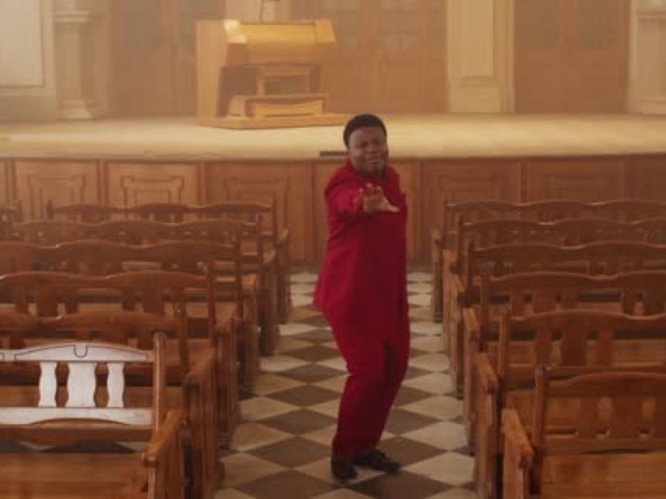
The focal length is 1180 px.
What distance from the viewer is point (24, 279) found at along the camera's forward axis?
4.15m

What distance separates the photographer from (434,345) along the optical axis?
6.51m

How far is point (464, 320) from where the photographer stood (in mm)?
4830

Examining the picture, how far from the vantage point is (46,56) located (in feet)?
43.1

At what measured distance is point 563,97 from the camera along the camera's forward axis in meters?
14.2

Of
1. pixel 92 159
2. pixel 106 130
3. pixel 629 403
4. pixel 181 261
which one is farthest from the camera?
pixel 106 130

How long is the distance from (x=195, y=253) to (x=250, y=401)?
96cm

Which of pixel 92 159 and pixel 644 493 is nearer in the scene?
pixel 644 493

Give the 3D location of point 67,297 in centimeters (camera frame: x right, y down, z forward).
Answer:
(-97, 17, 436)

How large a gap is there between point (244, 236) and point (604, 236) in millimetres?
1771

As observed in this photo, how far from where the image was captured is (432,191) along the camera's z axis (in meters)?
8.72

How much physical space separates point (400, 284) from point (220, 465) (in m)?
0.97

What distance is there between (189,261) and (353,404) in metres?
1.08

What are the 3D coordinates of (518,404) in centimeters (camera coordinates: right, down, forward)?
(63, 53, 399)

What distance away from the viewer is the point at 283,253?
6945 mm

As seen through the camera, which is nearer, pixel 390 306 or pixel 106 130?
pixel 390 306

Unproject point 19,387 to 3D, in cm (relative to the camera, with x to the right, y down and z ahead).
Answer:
(-113, 50, 428)

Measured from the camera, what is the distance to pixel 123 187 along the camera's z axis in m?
8.95

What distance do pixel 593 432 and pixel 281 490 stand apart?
67.0 inches

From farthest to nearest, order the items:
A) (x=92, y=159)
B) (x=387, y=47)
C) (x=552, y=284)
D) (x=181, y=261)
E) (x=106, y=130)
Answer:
(x=387, y=47)
(x=106, y=130)
(x=92, y=159)
(x=181, y=261)
(x=552, y=284)

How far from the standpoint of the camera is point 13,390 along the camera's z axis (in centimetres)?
424

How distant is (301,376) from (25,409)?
2.85 meters
